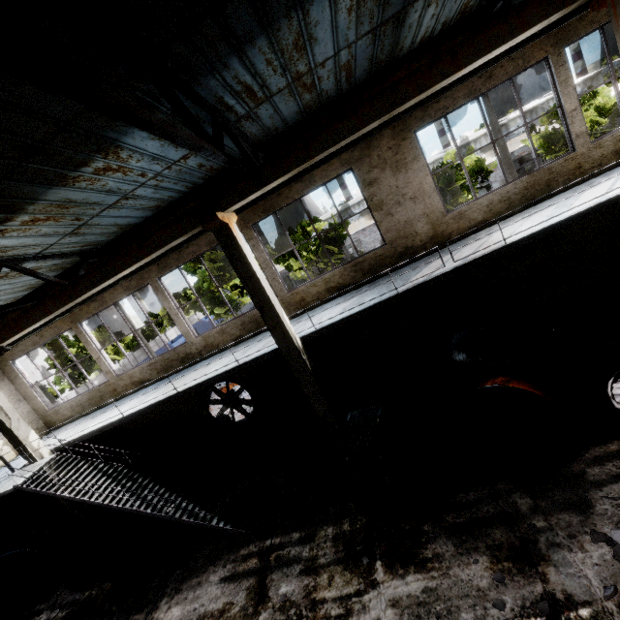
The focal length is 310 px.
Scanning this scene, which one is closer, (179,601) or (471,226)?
(179,601)

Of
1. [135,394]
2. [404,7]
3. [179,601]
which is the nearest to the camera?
[404,7]

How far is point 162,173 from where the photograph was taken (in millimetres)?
8117

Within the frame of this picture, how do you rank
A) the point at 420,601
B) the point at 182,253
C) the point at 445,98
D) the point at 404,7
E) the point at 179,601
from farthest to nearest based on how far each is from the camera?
the point at 182,253
the point at 445,98
the point at 179,601
the point at 404,7
the point at 420,601

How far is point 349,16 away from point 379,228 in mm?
5298

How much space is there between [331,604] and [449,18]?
13603mm

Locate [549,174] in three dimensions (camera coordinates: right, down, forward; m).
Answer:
(6.95, -3.92, 8.98)

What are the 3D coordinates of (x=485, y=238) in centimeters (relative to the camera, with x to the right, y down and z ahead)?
(489, -198, 862)

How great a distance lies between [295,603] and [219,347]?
784cm

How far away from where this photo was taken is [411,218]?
975 centimetres

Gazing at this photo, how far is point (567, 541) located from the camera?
518cm

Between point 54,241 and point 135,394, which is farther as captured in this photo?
point 135,394

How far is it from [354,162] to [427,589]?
33.8 feet

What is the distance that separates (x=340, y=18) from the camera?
18.8 feet

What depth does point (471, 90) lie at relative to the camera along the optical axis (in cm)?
862

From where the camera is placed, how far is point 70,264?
450 inches

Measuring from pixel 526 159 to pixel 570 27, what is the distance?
37.4 metres

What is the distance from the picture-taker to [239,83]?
6.08 meters

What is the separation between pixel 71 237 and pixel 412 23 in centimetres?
1060

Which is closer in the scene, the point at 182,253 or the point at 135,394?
the point at 182,253

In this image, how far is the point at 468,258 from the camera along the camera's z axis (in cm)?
780

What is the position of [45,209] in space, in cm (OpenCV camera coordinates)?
(-591, -224, 692)

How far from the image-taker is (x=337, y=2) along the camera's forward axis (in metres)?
5.28
